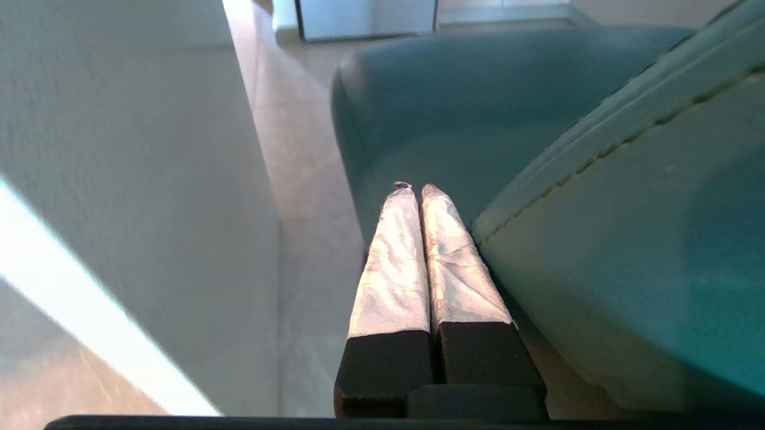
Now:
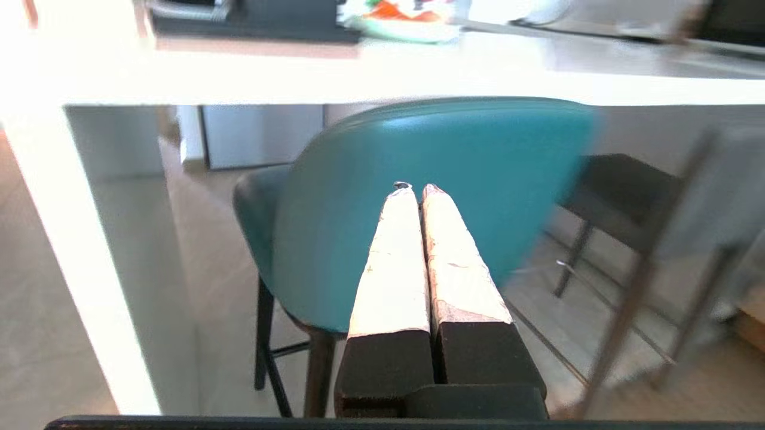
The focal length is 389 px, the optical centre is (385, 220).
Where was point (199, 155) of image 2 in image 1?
[293, 24]
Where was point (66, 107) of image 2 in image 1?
out of view
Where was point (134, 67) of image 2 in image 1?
out of view
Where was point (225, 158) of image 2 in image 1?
[321, 28]
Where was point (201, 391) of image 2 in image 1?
[282, 294]
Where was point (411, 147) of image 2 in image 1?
out of view
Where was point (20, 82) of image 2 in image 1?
out of view
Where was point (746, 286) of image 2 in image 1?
out of view
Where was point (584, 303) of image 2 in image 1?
out of view
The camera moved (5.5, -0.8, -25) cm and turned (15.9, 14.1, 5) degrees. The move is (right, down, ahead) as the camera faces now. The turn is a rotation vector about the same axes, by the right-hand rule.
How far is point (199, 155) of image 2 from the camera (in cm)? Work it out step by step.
In image 1: (293, 24)
Lens distortion: small
Corrected for the turn = (293, 24) rotated by (-15.9, -14.1, -5) degrees = (185, 147)
Disparity in x = 185 - 199 = -14 px
Pixels from centre = 185 - 385 = -200 px
Depth = (focal length * move right - pixels from centre * move ahead) / disparity = (389 * 5.5 - (-200) * (-25)) / (-14) = (2139.5 - 5000) / (-14) = -2860.5 / (-14) = 204.3 cm
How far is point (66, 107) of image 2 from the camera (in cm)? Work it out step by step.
In image 1: out of view, so can't triangulate
Estimated depth ~ 29.3 cm
